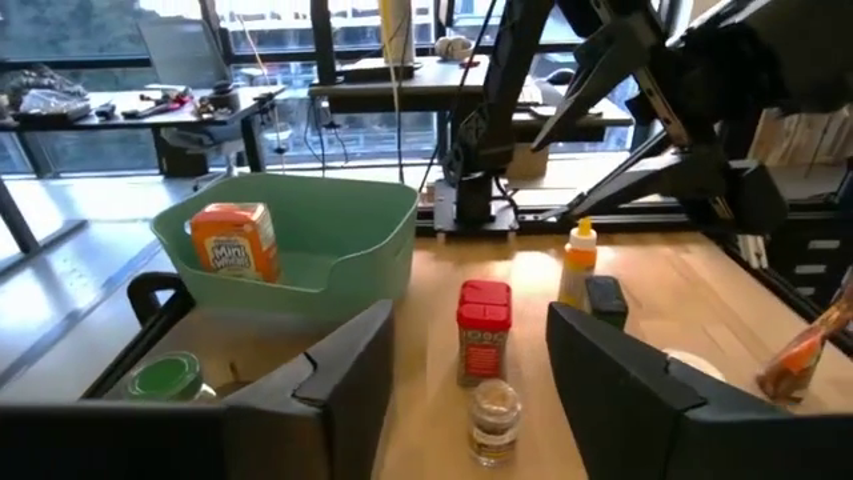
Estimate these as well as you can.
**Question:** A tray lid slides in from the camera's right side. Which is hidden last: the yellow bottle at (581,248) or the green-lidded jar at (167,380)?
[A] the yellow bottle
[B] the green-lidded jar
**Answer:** B

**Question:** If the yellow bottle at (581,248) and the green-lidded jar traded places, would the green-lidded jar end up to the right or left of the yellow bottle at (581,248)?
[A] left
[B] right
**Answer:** B

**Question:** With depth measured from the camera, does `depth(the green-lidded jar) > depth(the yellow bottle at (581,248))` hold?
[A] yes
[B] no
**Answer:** B

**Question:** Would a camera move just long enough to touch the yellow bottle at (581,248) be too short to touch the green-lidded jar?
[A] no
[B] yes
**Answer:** A

